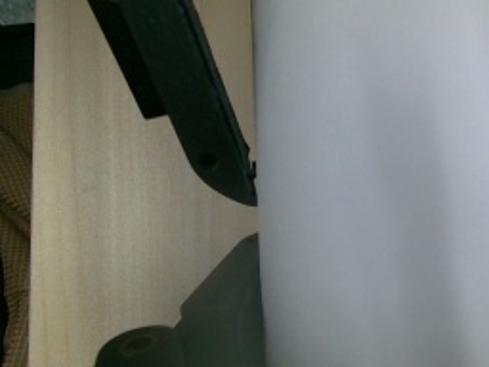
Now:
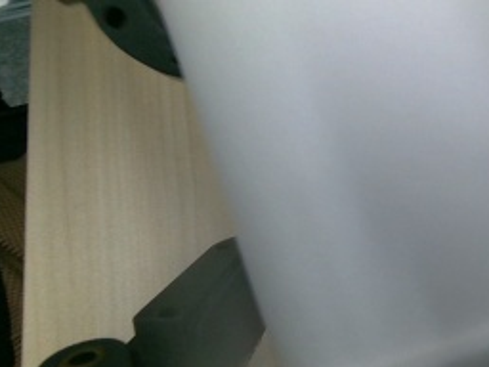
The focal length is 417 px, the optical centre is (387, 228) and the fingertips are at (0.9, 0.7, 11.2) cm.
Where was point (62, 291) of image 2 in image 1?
[69, 277]
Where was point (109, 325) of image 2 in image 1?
[119, 321]
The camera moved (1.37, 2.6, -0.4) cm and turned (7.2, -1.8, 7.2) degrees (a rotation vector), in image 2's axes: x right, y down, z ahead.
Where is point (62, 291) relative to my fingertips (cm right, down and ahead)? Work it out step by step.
Match in image 1: (69, 277)
Lens distortion: small
Corrected for the turn = (69, 277) rotated by (-7.2, 1.8, -7.2) degrees = (92, 369)
Parallax in y = 369 − 291 = 78 px
Pixels from centre = 369 − 228 = 141 px
Depth = (focal length × move down − pixels from centre × move ahead) / parallax = (417 × 2.6 − 141 × (-0.4)) / 78 = (1084.2 − (-56.4)) / 78 = 1140.6 / 78 = 14.6 cm
Right of the camera = (x − centre x) × depth / focal length = (62 − 387) × 14.6 / 417 = -11.4 cm
Down from the camera = (y − centre y) × depth / focal length = (291 − 228) × 14.6 / 417 = 2.2 cm
From the fingertips = (right, down, depth) − fingertips = (-11.4, 2.2, 14.6) − (0.9, 0.7, 11.2) = (-12.3, 1.5, 3.4) cm
Would closing now pinch that exact spot? no
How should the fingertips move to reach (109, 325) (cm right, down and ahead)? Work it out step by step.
Match in image 1: (119, 321)
Lens distortion: small
Corrected for the turn = (119, 321) rotated by (-7.2, 1.8, -7.2) degrees = (144, 409)
Parallax in y = 409 − 325 = 84 px
Pixels from centre = 409 − 228 = 181 px
Depth = (focal length × move down − pixels from centre × move ahead) / parallax = (417 × 2.6 − 181 × (-0.4)) / 84 = (1084.2 − (-72.4)) / 84 = 1156.6 / 84 = 13.8 cm
Right of the camera = (x − centre x) × depth / focal length = (109 − 387) × 13.8 / 417 = -9.2 cm
Down from the camera = (y − centre y) × depth / focal length = (325 − 228) × 13.8 / 417 = 3.2 cm
From the fingertips = (right, down, depth) − fingertips = (-9.2, 3.2, 13.8) − (0.9, 0.7, 11.2) = (-10.1, 2.5, 2.6) cm
Would closing now pinch that exact spot? no
